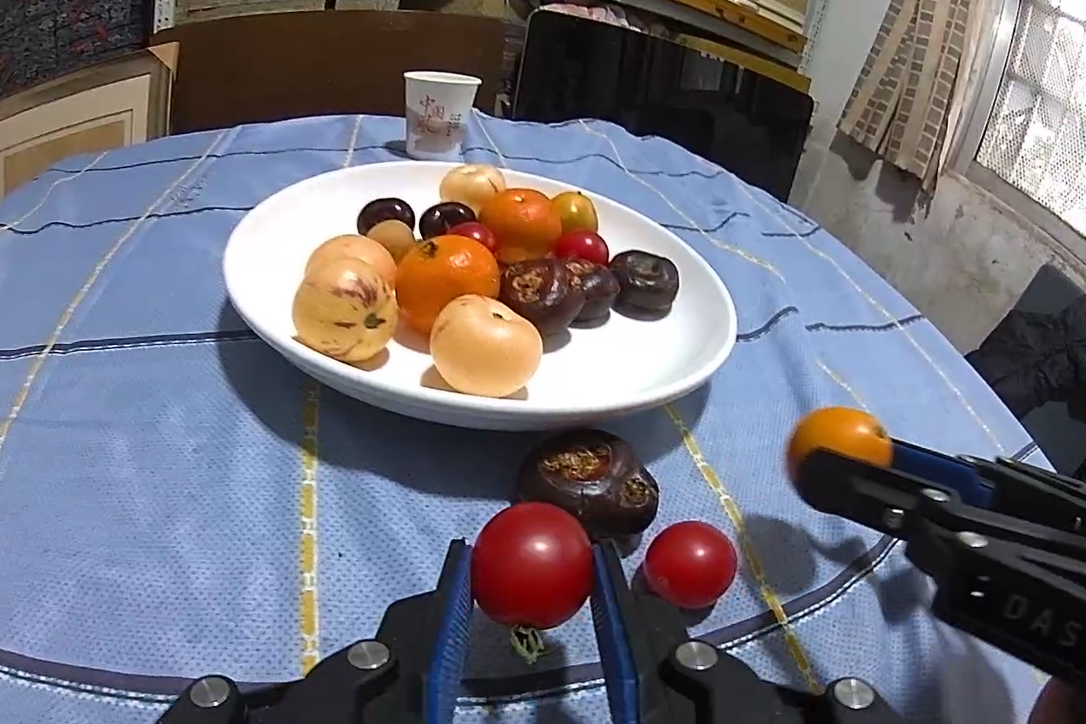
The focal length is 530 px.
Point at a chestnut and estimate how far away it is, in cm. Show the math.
Position in the image: (586, 471)
Edge pixels: (533, 449), (656, 515)
Size in the image = √((656 − 533)² + (515 − 449)²) = 140 px
Physical size ≈ 4.7 cm
Distance from the camera = focal length × physical size ÷ size in the image = 530 × 4.7 ÷ 140 = 17.8 cm
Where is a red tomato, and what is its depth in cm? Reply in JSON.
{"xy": [691, 560], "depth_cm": 15.0}
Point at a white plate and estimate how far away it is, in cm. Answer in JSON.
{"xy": [620, 368], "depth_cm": 23.7}
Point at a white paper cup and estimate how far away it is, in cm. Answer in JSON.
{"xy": [440, 102], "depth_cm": 40.3}
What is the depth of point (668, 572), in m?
0.149
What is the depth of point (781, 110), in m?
1.304
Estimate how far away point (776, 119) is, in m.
1.322
